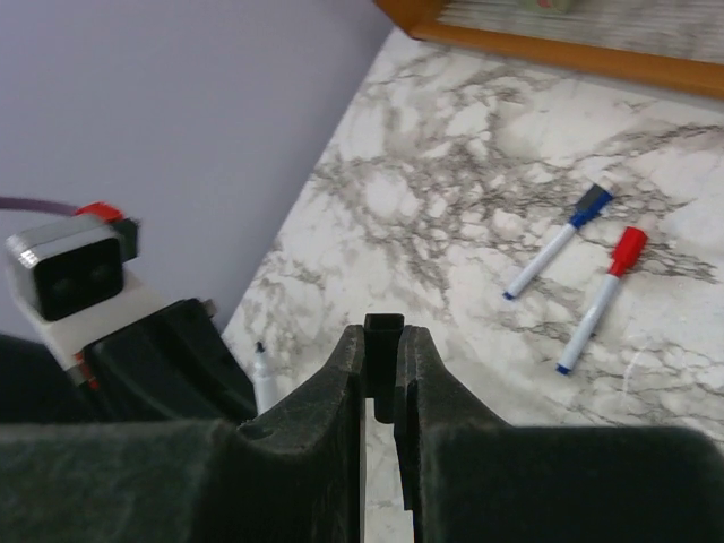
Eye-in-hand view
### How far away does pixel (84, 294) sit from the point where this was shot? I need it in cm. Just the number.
25.3

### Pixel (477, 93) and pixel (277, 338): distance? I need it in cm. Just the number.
36.1

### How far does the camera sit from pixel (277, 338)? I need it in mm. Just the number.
605

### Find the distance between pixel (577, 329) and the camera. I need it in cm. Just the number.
30.5

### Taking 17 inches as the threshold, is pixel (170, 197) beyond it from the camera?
Yes

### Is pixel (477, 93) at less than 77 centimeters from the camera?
Yes

